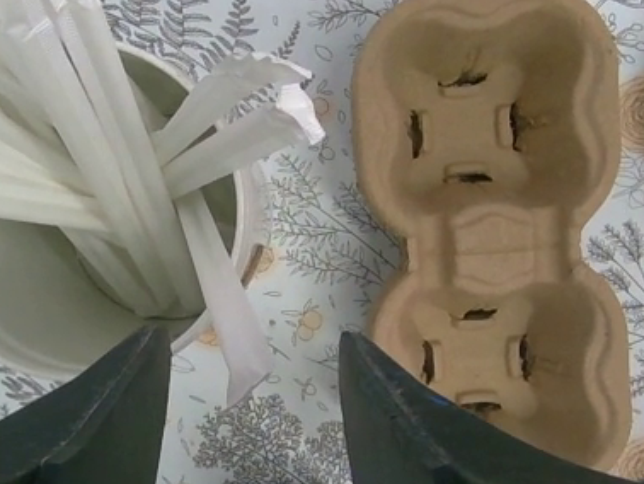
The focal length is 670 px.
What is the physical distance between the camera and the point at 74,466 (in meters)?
0.075

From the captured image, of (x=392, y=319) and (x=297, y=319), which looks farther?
(x=297, y=319)

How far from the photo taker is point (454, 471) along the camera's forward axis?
72mm

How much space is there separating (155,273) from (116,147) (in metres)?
0.092

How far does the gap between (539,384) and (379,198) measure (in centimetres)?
11.8

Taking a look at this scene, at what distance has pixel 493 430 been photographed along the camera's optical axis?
0.091m

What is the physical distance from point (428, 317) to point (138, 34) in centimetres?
20.5

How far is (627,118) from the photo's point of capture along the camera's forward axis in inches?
13.76

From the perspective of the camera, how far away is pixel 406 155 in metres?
0.299

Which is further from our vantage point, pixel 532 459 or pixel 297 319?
pixel 297 319

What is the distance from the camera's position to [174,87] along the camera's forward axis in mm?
197

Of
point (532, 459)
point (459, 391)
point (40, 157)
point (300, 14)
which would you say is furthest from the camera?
point (300, 14)

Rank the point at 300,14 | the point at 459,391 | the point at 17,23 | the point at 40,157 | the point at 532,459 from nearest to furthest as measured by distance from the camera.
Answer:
the point at 532,459 < the point at 17,23 < the point at 40,157 < the point at 459,391 < the point at 300,14

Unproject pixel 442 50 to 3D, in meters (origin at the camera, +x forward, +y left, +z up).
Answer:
(0.295, -0.051, 0.082)

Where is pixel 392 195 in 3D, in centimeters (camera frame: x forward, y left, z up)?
(28.0, -2.9, 1.9)

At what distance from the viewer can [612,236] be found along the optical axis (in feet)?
1.150

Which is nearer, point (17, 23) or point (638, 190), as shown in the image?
point (17, 23)

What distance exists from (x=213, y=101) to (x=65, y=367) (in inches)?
3.89

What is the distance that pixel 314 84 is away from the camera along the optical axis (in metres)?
0.346

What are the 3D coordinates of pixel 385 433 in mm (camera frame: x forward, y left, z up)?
(98, -9, -28)

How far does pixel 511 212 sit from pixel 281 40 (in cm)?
14.8

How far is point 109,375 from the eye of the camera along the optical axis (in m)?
0.107

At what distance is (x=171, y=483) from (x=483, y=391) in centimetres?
16.9
